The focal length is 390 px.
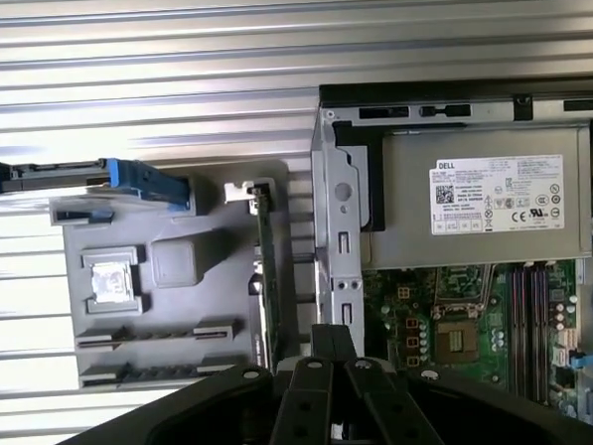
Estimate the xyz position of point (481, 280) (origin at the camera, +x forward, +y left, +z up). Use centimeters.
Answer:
(36.3, -17.3, -5.5)

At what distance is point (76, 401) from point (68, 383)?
0.020 metres

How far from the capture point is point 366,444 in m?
0.083

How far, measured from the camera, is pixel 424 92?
210 millimetres

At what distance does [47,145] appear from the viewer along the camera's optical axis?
0.379m

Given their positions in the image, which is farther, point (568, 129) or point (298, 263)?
point (298, 263)

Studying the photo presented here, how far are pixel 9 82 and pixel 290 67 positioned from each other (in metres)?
0.269

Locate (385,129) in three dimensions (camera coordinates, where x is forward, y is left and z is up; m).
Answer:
(0.213, -0.048, 0.050)

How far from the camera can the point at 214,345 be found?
0.373m

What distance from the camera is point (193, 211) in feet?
1.106

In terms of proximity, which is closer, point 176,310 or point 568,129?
point 568,129

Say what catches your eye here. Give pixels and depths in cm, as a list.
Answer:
- grey plastic holder [164, 200]: 30.1 cm

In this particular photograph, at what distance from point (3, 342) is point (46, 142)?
20.0cm

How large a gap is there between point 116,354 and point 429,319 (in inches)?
11.83

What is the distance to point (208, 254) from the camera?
286 mm

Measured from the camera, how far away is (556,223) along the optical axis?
222 millimetres

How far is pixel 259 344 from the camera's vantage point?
0.302 metres
